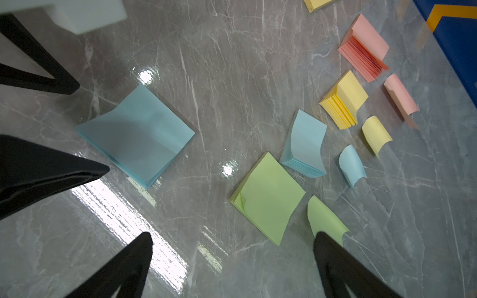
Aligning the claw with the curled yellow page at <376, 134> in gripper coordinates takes 9.3 inches right and 0.8 inches down.
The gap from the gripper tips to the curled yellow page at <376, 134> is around 12.1 inches.
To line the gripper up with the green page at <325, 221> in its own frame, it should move 5.2 inches right and 4.4 inches down.
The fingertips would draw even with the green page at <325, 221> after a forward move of 4.2 inches.
